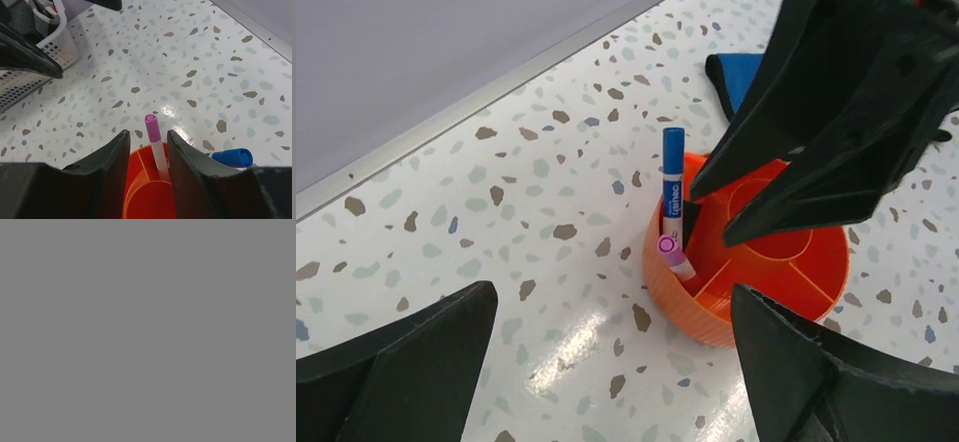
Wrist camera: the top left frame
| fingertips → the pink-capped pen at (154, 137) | 35 mm. |
